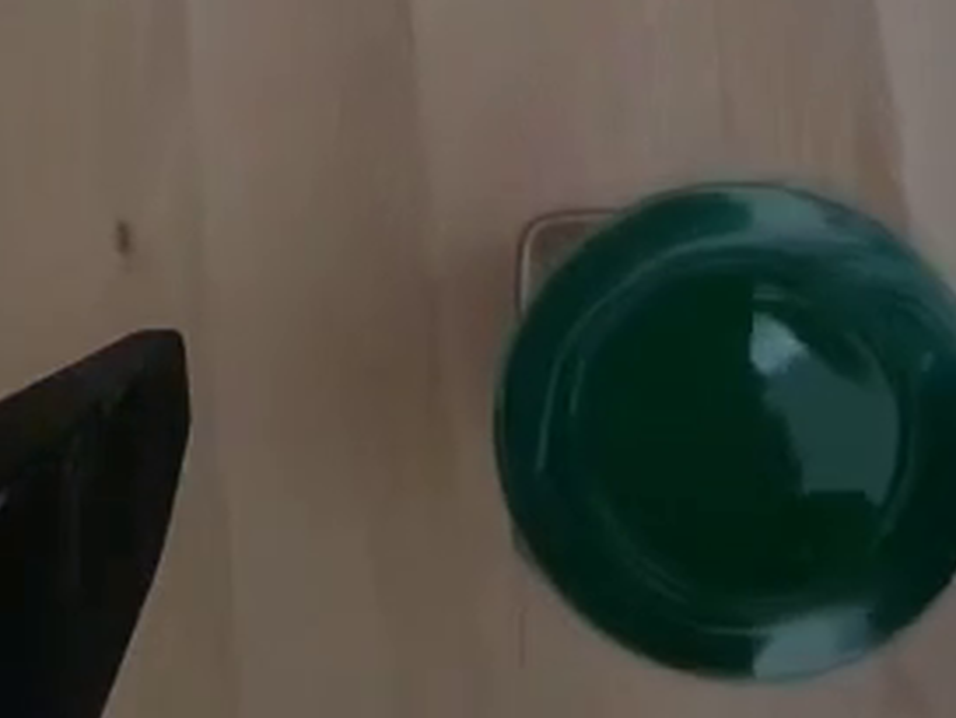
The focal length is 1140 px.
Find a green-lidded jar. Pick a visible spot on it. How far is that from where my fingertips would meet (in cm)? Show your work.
Where the fingertips would meet: pixel (585, 390), depth ≈ 11.0 cm
Green-lidded jar: pixel (740, 401), depth ≈ 9.5 cm
Forward = object depth - fingertip depth = 9.5 - 11.0 = -1.5 cm
Right of the fingertips ≈ 1.2 cm
Down from the fingertips ≈ -0.2 cm
Total distance = √(forward² + right² + down²) = √((-1.5)² + 1.2² + (-0.2)²) = 1.9 cm
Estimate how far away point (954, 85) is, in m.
0.20
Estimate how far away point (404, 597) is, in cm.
20.4
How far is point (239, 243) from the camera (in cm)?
21.1
